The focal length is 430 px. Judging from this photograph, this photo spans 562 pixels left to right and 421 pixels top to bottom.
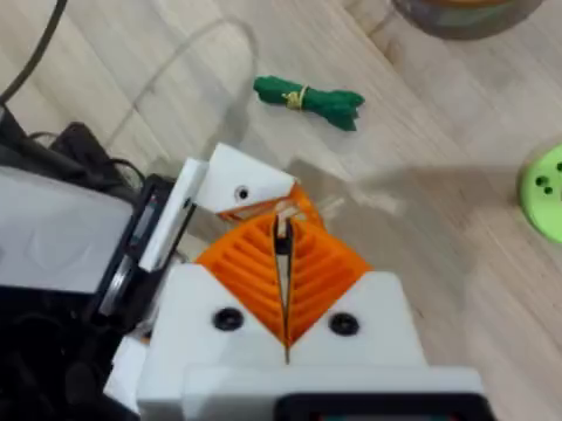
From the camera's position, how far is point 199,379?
3.77 inches

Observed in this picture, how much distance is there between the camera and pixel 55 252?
9.23 inches

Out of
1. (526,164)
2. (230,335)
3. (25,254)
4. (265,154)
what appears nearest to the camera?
(230,335)

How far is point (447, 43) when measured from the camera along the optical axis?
38.0 centimetres

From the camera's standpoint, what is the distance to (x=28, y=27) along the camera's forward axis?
0.492m

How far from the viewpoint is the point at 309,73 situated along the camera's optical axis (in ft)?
1.355

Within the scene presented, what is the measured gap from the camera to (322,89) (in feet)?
1.349

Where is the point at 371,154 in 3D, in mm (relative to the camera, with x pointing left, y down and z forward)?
(-85, -53, 404)

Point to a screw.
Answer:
[281,229]

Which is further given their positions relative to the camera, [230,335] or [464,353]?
[464,353]

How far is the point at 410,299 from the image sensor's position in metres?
0.405

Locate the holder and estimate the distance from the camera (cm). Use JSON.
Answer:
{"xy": [549, 204], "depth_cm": 35.1}

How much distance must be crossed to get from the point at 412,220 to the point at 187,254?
0.235 metres

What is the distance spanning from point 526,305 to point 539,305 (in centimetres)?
1.0

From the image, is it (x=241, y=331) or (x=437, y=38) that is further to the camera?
(x=437, y=38)

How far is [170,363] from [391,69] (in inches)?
14.05

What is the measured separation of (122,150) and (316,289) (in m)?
0.396

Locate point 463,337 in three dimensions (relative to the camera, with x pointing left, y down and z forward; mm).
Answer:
(-166, 116, 395)

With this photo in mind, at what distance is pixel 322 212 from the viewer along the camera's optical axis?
42.1 centimetres
